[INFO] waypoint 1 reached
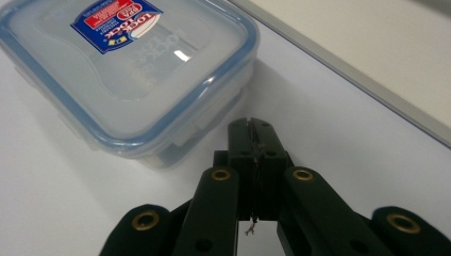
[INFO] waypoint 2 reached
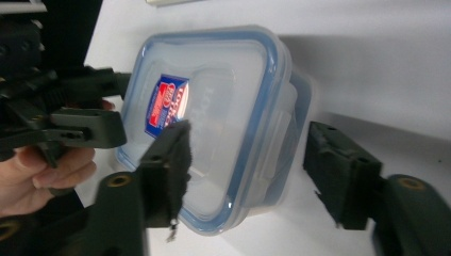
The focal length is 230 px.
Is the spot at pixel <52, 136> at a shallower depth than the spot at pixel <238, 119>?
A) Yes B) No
B) No
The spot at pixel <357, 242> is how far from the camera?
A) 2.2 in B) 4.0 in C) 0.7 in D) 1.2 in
B) 4.0 in
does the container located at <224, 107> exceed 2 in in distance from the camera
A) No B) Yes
B) Yes
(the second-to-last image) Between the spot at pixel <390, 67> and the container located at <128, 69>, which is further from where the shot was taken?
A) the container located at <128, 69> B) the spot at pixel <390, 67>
B) the spot at pixel <390, 67>
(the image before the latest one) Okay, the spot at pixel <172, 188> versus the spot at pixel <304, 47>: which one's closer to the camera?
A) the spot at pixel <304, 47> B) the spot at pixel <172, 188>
B) the spot at pixel <172, 188>
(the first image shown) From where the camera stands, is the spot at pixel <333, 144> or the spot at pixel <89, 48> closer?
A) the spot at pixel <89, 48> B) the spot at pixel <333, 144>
A) the spot at pixel <89, 48>
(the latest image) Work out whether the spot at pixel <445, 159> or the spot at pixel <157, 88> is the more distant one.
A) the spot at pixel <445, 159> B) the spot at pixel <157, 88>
B) the spot at pixel <157, 88>
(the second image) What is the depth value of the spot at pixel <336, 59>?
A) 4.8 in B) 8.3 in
A) 4.8 in
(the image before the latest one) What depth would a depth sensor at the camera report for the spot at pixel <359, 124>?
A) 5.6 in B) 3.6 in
A) 5.6 in
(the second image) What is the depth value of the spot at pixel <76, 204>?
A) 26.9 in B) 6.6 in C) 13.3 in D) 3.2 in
C) 13.3 in
